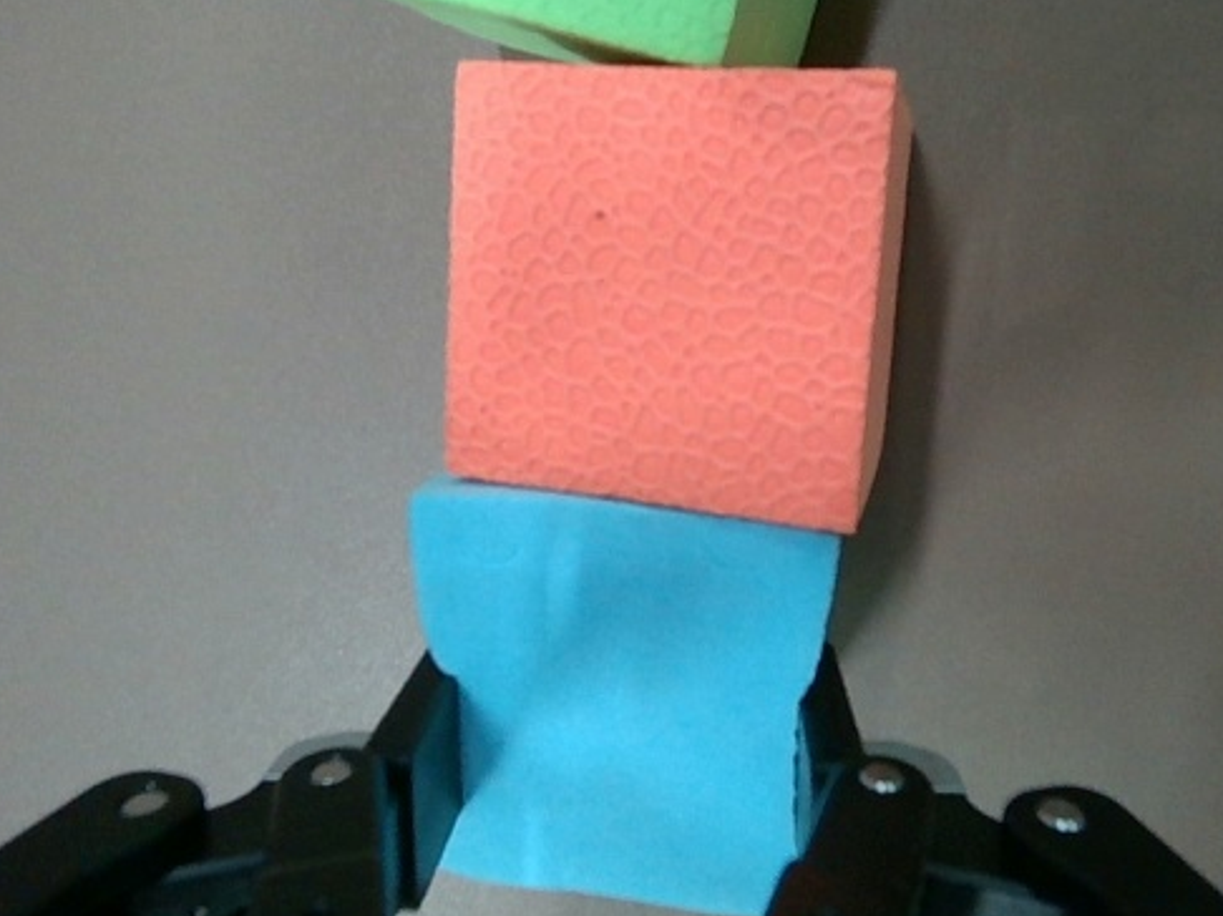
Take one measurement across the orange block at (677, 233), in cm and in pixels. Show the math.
Actual span ≈ 6.1 cm
Edges: (668, 505), (684, 68)
Apparent span = √((684 - 668)² + (505 - 68)²) = 437 px
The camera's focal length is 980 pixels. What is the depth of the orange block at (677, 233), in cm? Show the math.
Distance from the camera = focal length × actual span / apparent span = 980 × 6.1 / 437 = 13.7 cm
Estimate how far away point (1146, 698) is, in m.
0.198
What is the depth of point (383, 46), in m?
0.193
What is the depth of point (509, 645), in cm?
14.2
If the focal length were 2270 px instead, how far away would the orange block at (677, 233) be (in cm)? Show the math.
Distance from the camera = focal length × actual span / apparent span = 2270 × 6.1 / 437 = 31.7 cm
